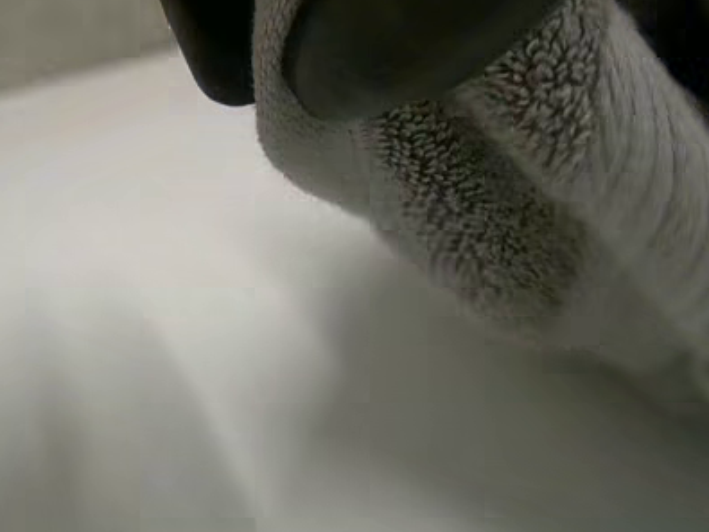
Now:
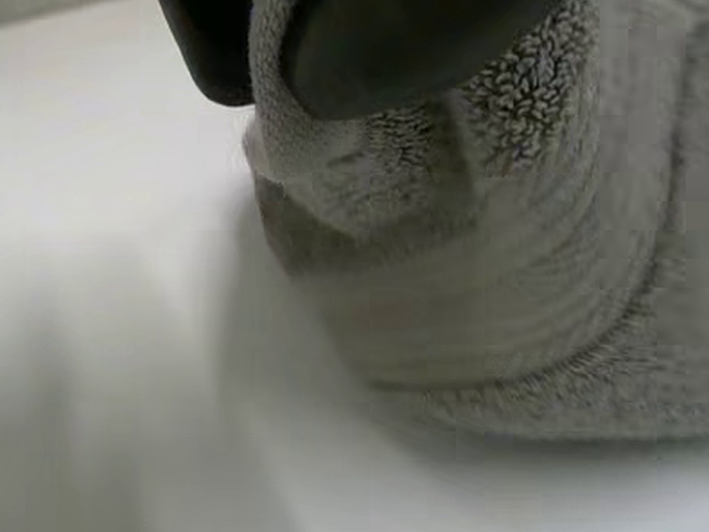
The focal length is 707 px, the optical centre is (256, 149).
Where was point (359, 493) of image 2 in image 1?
out of view
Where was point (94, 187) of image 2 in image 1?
[2, 324]
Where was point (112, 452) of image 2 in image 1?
out of view
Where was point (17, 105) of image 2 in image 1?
out of view
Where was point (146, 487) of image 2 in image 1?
out of view
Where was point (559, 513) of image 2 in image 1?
out of view
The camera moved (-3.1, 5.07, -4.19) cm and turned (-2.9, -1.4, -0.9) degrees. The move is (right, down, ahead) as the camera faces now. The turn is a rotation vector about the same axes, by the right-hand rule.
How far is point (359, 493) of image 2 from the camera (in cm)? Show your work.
Same point in image 1: out of view, so can't triangulate
Depth by eye: about 23.5 cm
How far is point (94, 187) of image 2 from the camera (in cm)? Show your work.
Same point in image 1: (2, 324)
Lens distortion: small
Without the rotation = (2, 324) rotated by (2.9, 1.4, 0.9) degrees = (22, 281)
Disparity in y = 281 - 187 = 94 px
Pixels from centre = 281 - 149 = 132 px
Depth = (focal length * move down - pixels from centre * move ahead) / disparity = (707 * 5.07 - 132 * (-4.19)) / 94 = (3584.49 - (-553.08)) / 94 = 4137.57 / 94 = 44.0 cm
